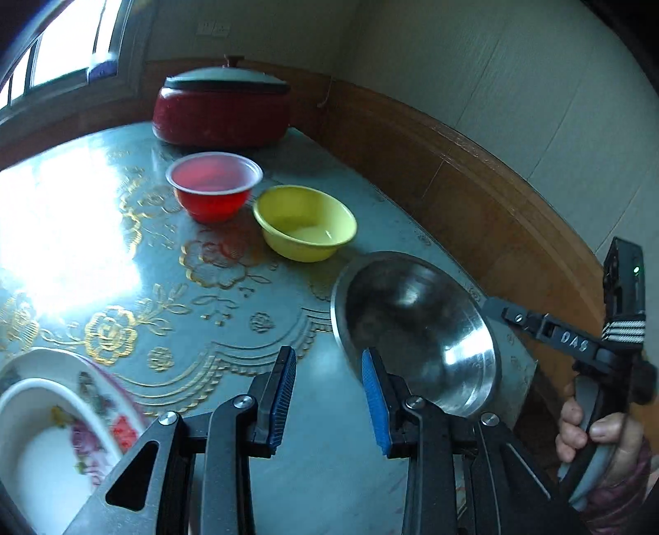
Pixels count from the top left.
Query: What is the depth value of the point at (x=241, y=168)? [inches]
Result: 11.8
Query: What is the depth value of the point at (x=382, y=175)? [inches]
Result: 47.9
Query: What is the depth value of the point at (x=471, y=147)? [inches]
Result: 32.5
Query: What is the depth value of the point at (x=470, y=168)? [inches]
Result: 34.0
